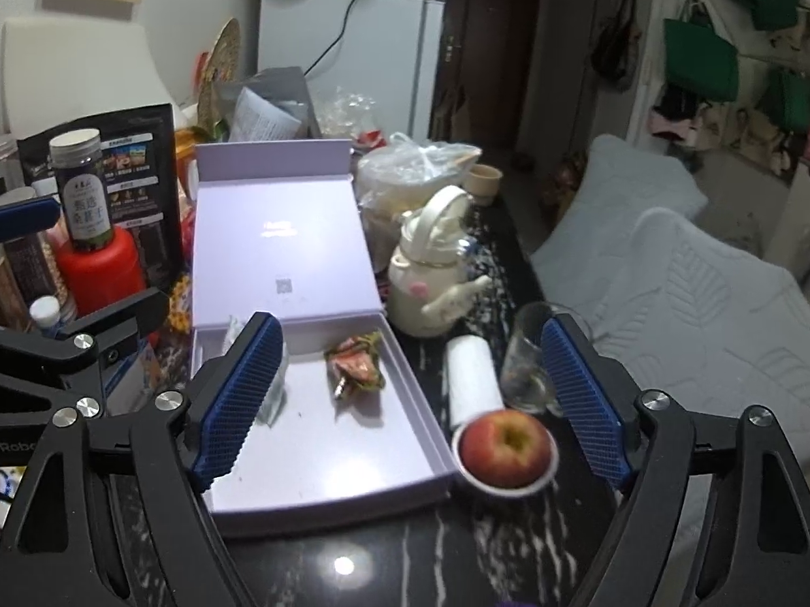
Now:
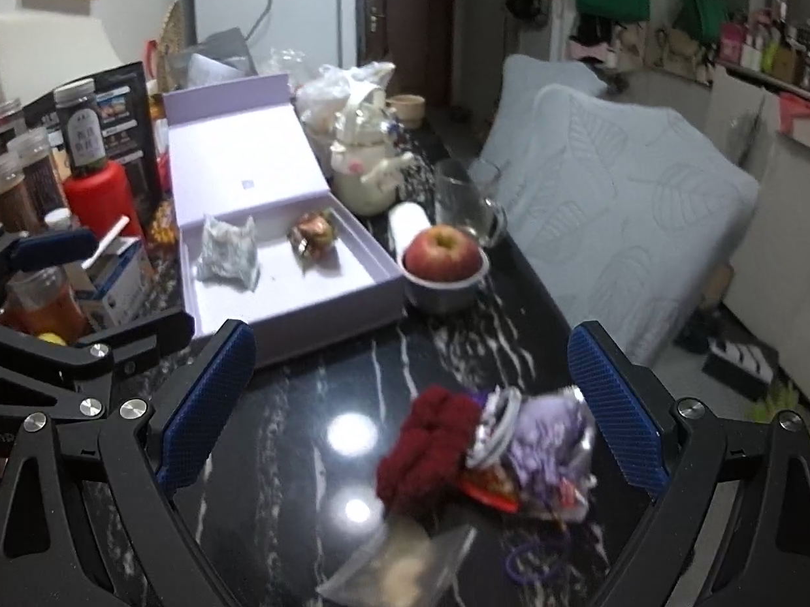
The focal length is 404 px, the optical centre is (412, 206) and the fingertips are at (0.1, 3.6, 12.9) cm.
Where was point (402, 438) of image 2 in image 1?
out of view
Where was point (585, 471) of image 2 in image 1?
out of view
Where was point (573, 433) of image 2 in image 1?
out of view
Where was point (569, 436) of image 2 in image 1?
out of view
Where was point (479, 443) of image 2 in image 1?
out of view
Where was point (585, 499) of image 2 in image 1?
out of view
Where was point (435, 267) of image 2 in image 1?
[497, 473]
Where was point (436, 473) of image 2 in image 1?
out of view
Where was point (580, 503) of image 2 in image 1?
out of view
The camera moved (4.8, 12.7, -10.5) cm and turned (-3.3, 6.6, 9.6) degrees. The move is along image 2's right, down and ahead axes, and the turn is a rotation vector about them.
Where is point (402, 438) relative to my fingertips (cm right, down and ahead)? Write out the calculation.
Match in image 1: out of view, so can't triangulate
Depth ≈ 23.4 cm
Right of the camera ≈ -0.7 cm
Down from the camera ≈ 15.3 cm
Offset = (right, down, depth) − fingertips = (-0.7, 15.3, 23.4) − (0.1, 3.6, 12.9) = (-0.8, 11.7, 10.5) cm
Is that point where the fingertips would close? no
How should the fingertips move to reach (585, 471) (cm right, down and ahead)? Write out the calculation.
Match in image 1: out of view, so can't triangulate
Depth ≈ 21.7 cm
Right of the camera ≈ 12.0 cm
Down from the camera ≈ 18.4 cm
Offset = (right, down, depth) − fingertips = (12.0, 18.4, 21.7) − (0.1, 3.6, 12.9) = (11.9, 14.8, 8.8) cm
Is that point where the fingertips would close? no
